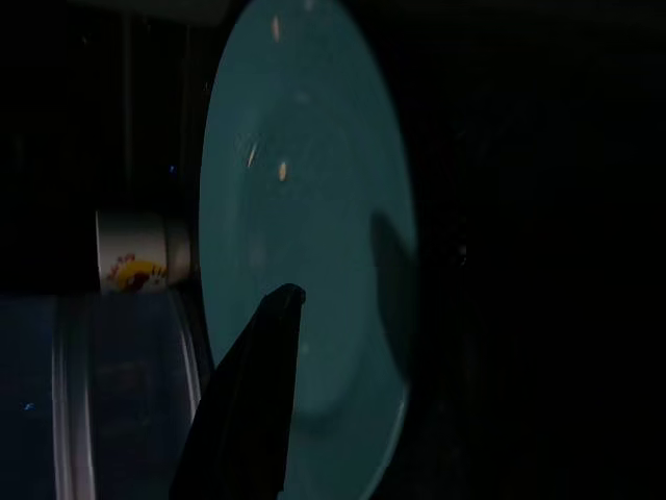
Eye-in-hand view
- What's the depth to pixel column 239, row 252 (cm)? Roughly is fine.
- Approximately 23 cm
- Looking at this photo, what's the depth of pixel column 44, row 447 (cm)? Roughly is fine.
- Approximately 33 cm
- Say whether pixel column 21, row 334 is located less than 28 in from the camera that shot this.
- Yes
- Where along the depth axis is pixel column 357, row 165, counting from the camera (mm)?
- Approximately 129 mm
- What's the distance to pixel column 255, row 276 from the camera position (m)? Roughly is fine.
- Approximately 0.22 m
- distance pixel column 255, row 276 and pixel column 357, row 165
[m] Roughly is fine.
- Approximately 0.11 m
